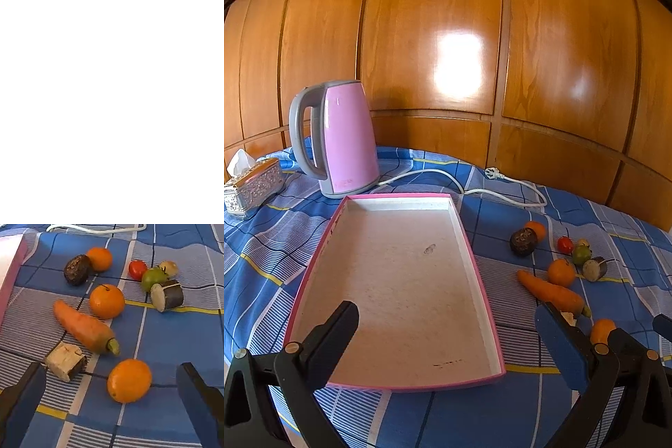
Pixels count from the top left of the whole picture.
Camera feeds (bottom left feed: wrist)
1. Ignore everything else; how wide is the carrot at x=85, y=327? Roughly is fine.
approximately 28 mm
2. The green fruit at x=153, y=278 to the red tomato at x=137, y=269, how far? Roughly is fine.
approximately 34 mm
